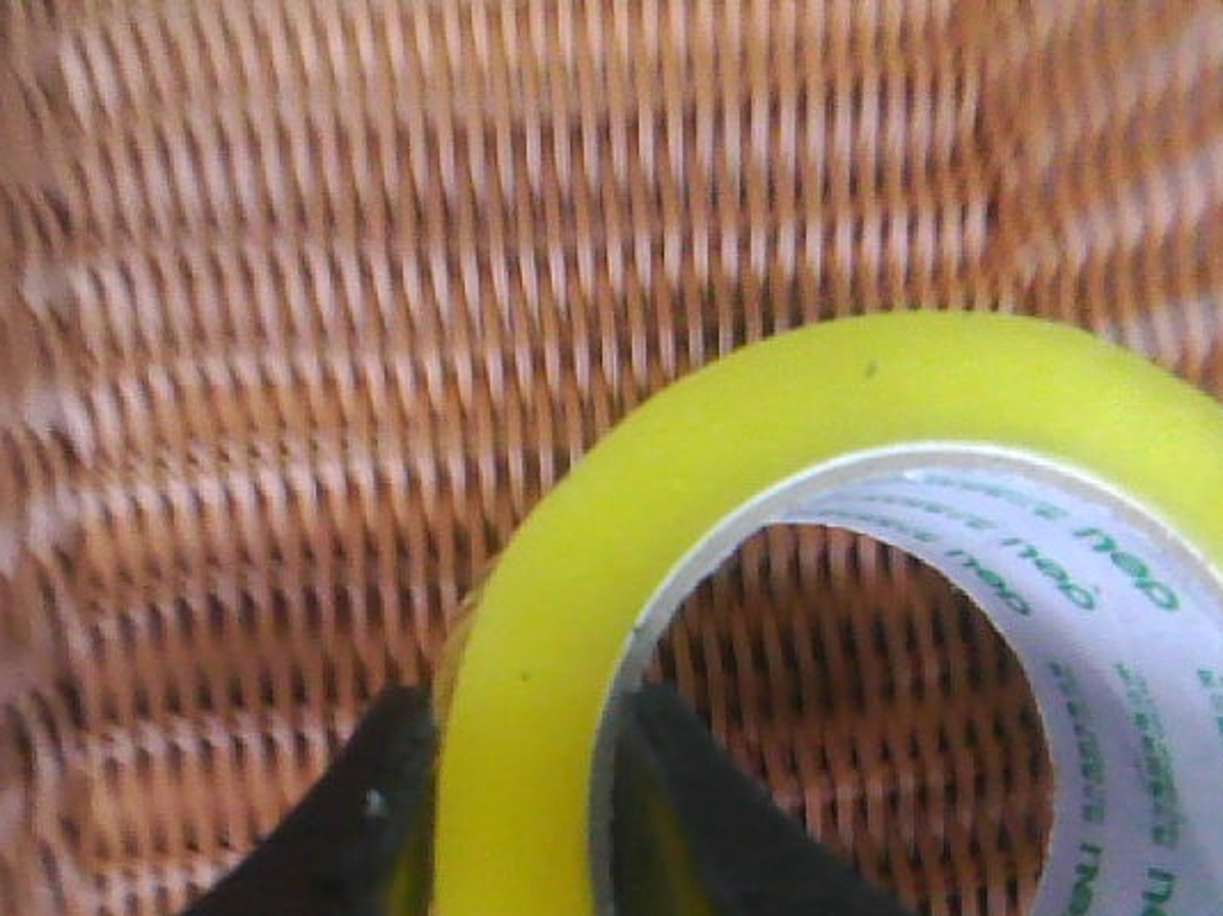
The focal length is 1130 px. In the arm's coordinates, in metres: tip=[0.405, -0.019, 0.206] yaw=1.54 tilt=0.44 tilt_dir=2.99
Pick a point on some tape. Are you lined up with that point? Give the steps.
Tape: at (1034, 459)
Going straight down, the gripper lands at: (519, 824)
Error right in the image ≈ 0.054 m
Error up in the image ≈ 0.041 m
Image right, in the arm's axes = (cos(yaw), sin(yaw)) = (cos(1.54), sin(1.54)) = (0.031, 1.000)
Image up, in the arm's axes = (-sin(yaw), cos(yaw)) = (-1.000, 0.031)
Move = error right × image right + error up × image up = 0.054 × (0.031, 1.000) + 0.041 × (-1.000, 0.031) = (-0.039, 0.055) m
New position = tip + move = (0.405, -0.019) + (-0.039, 0.055) = (0.366, 0.036) m
Length of the move = √((-0.039)² + 0.055²) = 0.067 m
Lined up (within 0.02 m)? 0.067 ≥ 0.02, so no
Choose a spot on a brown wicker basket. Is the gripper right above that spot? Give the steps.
Brown wicker basket: at (209, 314)
Going straight down, the gripper lands at: (519, 824)
Error right in the image ≈ -0.050 m
Error up in the image ≈ 0.070 m
Image right, in the arm's axes = (cos(yaw), sin(yaw)) = (cos(1.54), sin(1.54)) = (0.031, 1.000)
Image up, in the arm's axes = (-sin(yaw), cos(yaw)) = (-1.000, 0.031)
Move = error right × image right + error up × image up = -0.050 × (0.031, 1.000) + 0.070 × (-1.000, 0.031) = (-0.072, -0.048) m
New position = tip + move = (0.405, -0.019) + (-0.072, -0.048) = (0.333, -0.067) m
Length of the move = √((-0.072)² + (-0.048)²) = 0.087 m
Lined up (within 0.02 m)? 0.087 ≥ 0.02, so no
